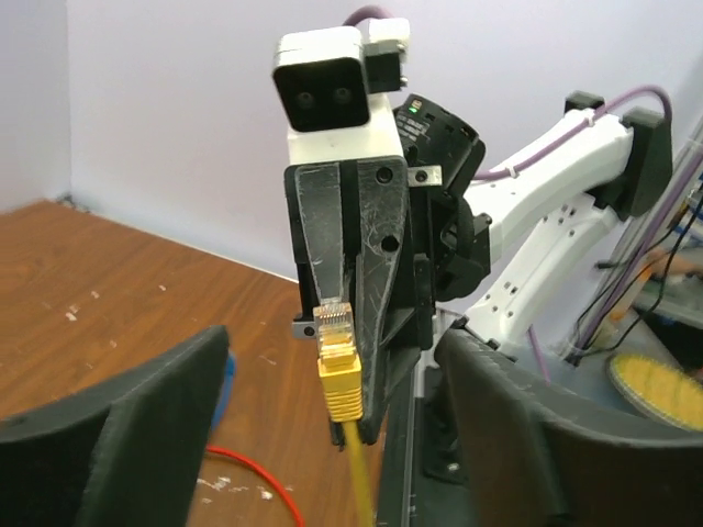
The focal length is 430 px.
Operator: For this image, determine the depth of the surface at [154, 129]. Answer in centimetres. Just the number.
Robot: 78.0
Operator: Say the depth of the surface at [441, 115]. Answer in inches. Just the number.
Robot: 10.6
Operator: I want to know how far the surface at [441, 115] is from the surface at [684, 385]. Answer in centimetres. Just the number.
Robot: 79.8
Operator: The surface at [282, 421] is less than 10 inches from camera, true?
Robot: No.
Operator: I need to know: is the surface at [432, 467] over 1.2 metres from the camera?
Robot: No.
